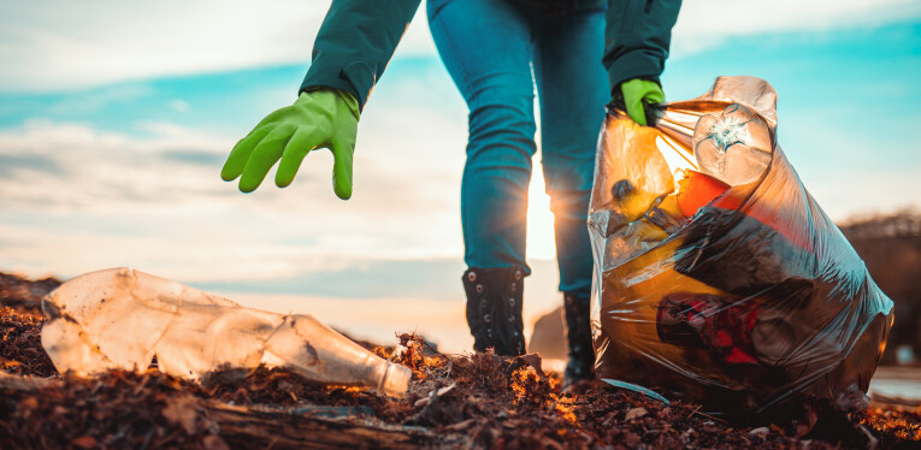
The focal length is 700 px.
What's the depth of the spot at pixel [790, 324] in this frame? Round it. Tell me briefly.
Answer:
In this image, the depth of the spot at pixel [790, 324] is roughly 1.06 m.
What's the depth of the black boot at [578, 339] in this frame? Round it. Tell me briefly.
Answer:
In this image, the depth of the black boot at [578, 339] is roughly 1.52 m.
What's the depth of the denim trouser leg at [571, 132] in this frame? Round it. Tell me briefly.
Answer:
In this image, the depth of the denim trouser leg at [571, 132] is roughly 1.55 m.
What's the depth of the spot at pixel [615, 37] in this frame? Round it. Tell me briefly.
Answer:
In this image, the depth of the spot at pixel [615, 37] is roughly 1.37 m.
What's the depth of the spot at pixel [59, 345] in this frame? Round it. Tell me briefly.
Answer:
In this image, the depth of the spot at pixel [59, 345] is roughly 0.87 m.
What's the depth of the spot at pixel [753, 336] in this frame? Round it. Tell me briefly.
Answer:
In this image, the depth of the spot at pixel [753, 336] is roughly 1.05 m.
